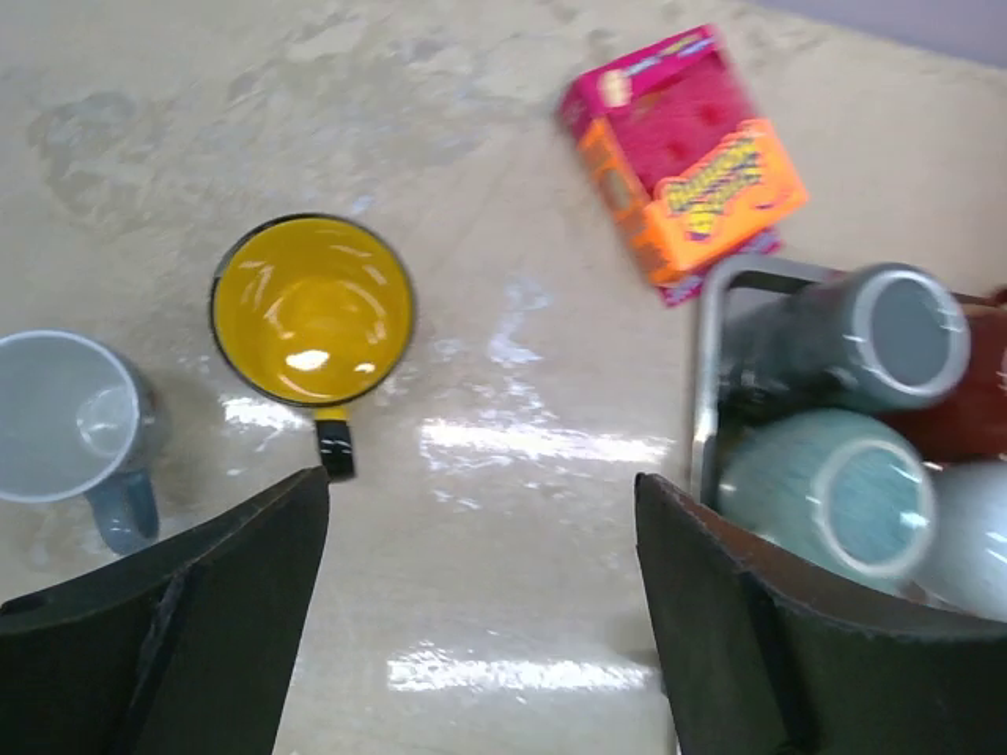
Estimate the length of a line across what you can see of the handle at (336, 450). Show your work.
Real span ≈ 3.4 cm
Edges: (329, 407), (341, 480)
Span in the image = sqrt((341 - 329)^2 + (480 - 407)^2) = 74 px
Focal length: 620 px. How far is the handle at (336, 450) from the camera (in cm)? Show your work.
Distance = focal length * real span / span in the image = 620 * 3.4 / 74 = 28.5 cm
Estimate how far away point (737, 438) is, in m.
0.399
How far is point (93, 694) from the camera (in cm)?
6.4
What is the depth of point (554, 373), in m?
0.381
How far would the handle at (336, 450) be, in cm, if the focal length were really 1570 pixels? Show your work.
Distance = focal length * real span / span in the image = 1570 * 3.4 / 74 = 72.1 cm
